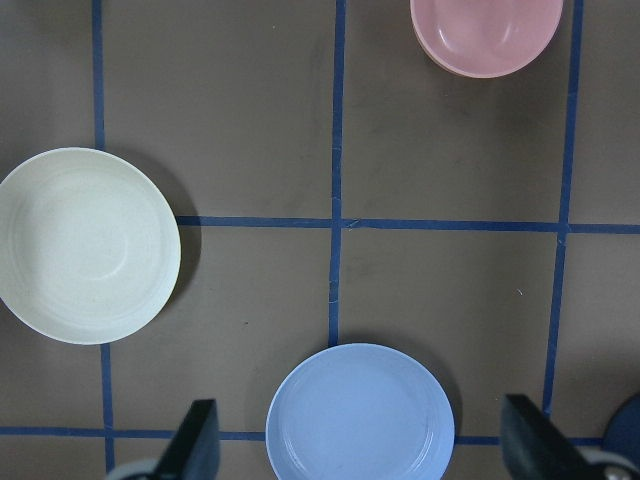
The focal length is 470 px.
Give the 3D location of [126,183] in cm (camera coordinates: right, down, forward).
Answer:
(-19.8, -5.7, 47.2)

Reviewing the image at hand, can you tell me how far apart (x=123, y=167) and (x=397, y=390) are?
14.50 inches

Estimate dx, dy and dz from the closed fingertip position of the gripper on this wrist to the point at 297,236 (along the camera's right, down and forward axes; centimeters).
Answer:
(-3.8, -6.1, 33.1)

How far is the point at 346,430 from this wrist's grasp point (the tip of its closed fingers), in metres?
0.386

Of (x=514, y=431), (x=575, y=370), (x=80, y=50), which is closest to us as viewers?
(x=514, y=431)

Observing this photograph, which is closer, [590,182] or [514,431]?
[514,431]

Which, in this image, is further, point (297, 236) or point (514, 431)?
point (297, 236)

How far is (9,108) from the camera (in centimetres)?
47.5

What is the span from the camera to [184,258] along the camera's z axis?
0.493m

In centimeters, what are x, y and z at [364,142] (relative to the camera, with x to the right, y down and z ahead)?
(4.4, -10.0, 47.9)

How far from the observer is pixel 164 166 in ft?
1.581

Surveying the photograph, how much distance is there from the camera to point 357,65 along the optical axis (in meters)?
0.469

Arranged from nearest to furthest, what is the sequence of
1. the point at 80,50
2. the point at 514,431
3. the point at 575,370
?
1. the point at 514,431
2. the point at 80,50
3. the point at 575,370

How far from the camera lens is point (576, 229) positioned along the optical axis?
48.9cm

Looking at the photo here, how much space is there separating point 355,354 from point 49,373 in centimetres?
33.7

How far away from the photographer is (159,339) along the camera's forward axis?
505 millimetres

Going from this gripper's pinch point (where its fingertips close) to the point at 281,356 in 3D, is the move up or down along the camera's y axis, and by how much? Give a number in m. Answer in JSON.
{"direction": "down", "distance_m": 0.069}

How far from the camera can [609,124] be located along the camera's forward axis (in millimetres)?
475

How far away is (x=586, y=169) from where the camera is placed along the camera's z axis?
481 mm

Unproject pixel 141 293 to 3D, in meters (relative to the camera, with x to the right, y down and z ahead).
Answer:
(-0.191, 0.056, 0.491)

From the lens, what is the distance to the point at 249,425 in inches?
20.38

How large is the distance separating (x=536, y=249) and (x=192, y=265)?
365 millimetres

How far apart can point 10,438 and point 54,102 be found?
37.6 centimetres

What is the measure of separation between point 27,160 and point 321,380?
38.6cm

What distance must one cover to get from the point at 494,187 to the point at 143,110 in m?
0.370

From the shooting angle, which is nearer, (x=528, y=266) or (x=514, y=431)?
(x=514, y=431)

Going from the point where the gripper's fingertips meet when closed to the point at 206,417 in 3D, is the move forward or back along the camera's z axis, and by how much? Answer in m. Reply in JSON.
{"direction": "back", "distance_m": 0.026}
